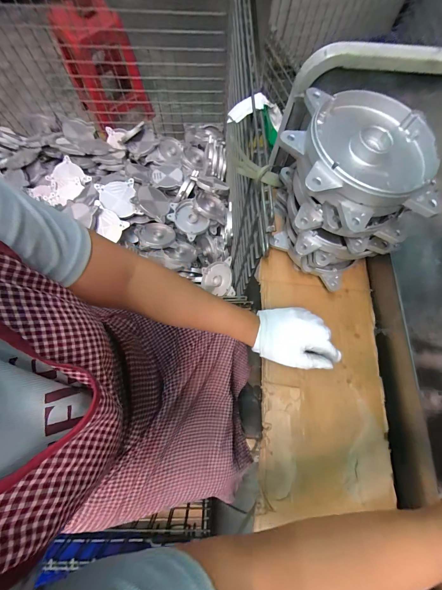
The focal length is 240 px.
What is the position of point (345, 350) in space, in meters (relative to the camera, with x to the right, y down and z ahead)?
(0.213, 0.094, 0.414)

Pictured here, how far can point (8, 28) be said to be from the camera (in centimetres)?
84.1

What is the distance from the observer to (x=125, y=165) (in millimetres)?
1124

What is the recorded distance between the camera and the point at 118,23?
85.8 cm

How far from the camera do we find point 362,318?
0.438 metres

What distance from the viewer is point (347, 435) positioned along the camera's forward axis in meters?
0.376

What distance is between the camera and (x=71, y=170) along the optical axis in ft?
3.570

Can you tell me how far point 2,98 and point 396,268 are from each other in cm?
161.8

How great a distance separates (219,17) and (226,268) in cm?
84.2

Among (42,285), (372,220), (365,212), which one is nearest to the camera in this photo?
(42,285)

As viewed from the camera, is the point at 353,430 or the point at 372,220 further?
the point at 353,430

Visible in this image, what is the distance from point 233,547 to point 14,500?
192 millimetres

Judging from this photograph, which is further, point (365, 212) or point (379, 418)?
point (379, 418)

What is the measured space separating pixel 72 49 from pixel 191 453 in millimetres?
1396

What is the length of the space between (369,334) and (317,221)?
0.250m

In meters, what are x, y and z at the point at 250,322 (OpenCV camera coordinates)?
(0.047, 0.044, 0.383)

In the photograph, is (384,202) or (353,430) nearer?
(384,202)

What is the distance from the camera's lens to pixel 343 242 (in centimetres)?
33.4

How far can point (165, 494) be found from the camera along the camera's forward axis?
1.541ft

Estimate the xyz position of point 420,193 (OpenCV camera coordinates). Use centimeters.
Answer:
(20.4, -10.4, 24.9)

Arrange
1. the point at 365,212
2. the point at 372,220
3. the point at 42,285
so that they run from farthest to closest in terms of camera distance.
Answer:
the point at 372,220 → the point at 365,212 → the point at 42,285

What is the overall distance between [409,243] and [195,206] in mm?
718

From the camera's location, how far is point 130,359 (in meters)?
0.415
